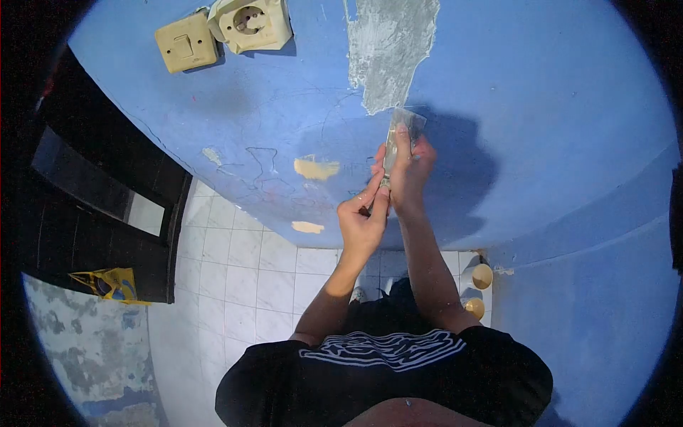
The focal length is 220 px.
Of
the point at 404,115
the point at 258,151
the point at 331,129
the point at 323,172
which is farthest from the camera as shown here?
the point at 323,172

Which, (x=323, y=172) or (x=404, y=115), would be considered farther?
(x=323, y=172)

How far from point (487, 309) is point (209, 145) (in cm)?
200.2

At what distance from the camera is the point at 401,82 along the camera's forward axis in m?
0.246

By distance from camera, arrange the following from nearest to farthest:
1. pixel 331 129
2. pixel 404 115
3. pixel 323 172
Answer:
pixel 404 115
pixel 331 129
pixel 323 172

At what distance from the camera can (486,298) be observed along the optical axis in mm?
1470

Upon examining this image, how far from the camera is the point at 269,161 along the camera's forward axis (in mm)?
454

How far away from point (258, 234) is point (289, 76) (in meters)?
1.656

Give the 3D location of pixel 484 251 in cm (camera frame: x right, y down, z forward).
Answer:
(104.6, 26.5, 149.4)

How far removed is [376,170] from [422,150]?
77 mm

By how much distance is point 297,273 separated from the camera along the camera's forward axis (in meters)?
1.563

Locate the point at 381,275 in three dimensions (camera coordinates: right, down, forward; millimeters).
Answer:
(212, 410, 1534)

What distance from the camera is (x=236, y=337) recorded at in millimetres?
1357

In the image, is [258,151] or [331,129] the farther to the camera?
[258,151]

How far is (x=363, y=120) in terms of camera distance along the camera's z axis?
0.332 metres

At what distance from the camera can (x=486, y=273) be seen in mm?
1309

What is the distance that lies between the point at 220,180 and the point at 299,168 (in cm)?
26.1

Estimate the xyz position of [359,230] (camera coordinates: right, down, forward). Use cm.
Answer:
(1.0, 1.8, 31.5)

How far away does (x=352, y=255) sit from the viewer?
1.088 ft

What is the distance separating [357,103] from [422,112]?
3.95 inches

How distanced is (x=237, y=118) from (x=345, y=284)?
0.340 meters

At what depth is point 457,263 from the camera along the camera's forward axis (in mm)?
1548

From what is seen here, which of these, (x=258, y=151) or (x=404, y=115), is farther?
(x=258, y=151)
